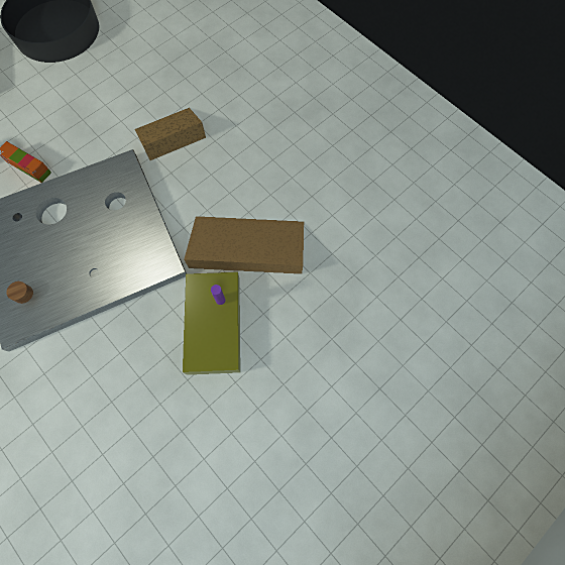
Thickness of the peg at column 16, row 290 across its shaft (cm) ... 2.1
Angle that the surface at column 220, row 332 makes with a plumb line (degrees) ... 90
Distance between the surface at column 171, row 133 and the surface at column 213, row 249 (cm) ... 16.0
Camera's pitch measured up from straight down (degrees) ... 20
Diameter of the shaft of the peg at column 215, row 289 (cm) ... 1.0
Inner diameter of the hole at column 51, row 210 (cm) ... 3.5
